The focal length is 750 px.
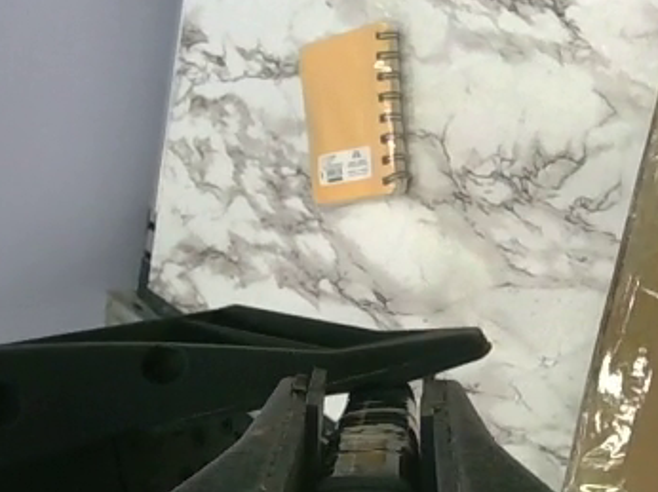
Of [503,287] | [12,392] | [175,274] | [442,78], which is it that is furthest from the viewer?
[175,274]

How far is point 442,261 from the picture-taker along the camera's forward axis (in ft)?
1.47

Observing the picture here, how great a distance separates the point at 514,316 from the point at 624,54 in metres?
0.15

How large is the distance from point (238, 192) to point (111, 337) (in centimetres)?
43.0

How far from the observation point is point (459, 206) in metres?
0.44

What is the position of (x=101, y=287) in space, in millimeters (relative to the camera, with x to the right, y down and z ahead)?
(-219, 42, 751)

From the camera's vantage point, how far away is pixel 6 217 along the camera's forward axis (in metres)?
0.67

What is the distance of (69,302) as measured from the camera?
2.409ft

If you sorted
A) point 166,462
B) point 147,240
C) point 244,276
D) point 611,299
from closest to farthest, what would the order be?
point 166,462 < point 611,299 < point 244,276 < point 147,240

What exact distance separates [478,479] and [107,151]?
2.195 ft

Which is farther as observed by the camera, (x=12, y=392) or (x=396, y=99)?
(x=396, y=99)

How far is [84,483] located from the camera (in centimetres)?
16.4

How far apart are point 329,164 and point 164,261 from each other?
246 millimetres

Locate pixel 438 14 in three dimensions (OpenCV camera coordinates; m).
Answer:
(0.065, -0.136, 0.445)

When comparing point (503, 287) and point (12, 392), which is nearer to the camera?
point (12, 392)

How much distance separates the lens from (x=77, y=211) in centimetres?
71.1

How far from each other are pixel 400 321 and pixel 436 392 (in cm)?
34.8

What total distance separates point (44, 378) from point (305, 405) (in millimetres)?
52

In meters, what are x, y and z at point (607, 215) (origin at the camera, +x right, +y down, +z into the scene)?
(0.141, -0.016, 0.367)

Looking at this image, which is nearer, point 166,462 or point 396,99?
point 166,462

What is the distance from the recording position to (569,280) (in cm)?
38.4

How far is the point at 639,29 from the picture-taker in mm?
352

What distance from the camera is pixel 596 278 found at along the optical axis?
0.37m
